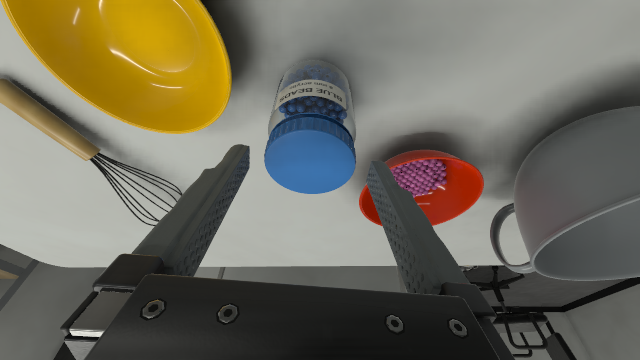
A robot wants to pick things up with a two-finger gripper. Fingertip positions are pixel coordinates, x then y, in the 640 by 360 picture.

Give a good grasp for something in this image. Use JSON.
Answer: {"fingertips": [[256, 132], [365, 141]]}

